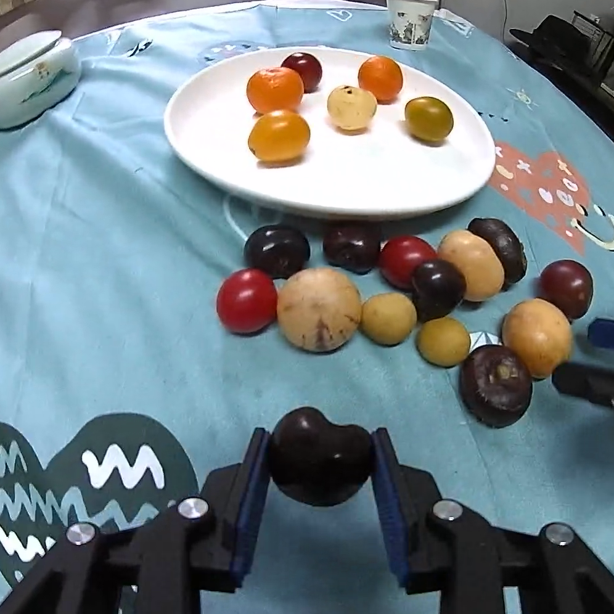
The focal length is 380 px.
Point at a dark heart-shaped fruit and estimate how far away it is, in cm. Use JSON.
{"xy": [320, 465], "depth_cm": 10.2}
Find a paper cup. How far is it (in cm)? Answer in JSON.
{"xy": [409, 21], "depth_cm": 35.4}
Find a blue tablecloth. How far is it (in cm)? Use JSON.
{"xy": [71, 319], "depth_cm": 18.2}
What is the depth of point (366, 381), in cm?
18.7
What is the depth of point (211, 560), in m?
0.065
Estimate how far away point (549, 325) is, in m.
0.178
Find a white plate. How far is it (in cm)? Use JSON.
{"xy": [220, 154], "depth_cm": 24.1}
